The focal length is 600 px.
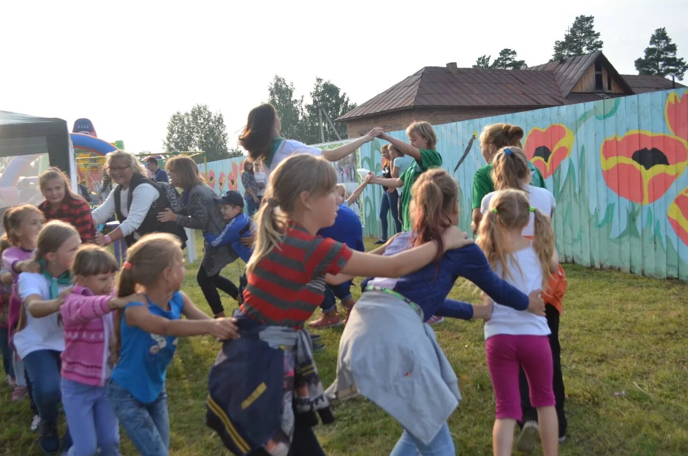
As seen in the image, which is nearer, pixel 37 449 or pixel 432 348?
pixel 432 348

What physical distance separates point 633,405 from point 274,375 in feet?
9.35

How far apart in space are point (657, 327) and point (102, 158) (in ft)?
59.5

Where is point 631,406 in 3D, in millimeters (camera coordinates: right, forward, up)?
(1832, 3866, -1135)

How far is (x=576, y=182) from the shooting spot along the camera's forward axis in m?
8.87

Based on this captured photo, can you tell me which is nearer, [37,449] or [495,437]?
[495,437]

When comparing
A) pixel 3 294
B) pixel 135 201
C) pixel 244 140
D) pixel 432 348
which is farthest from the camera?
pixel 135 201

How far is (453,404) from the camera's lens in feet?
7.31

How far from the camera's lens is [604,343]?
5.12m

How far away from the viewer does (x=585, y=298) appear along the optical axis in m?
6.72

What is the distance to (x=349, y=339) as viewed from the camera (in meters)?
2.32

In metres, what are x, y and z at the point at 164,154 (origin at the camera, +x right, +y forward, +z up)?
(-6.81, 22.88, 2.79)

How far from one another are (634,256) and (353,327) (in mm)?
6803

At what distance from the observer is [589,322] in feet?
18.8

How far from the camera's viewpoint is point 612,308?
6202 millimetres

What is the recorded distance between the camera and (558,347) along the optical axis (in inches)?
138

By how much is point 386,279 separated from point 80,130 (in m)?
23.5

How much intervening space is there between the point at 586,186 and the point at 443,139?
3639 mm

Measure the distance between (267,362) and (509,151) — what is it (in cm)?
203

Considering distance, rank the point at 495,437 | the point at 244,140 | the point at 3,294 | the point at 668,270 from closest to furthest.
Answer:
the point at 495,437, the point at 244,140, the point at 3,294, the point at 668,270

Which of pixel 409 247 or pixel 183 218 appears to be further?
pixel 183 218

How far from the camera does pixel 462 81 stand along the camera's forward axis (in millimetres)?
38422

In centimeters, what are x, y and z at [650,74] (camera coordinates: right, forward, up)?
(3617, 7195, 1813)
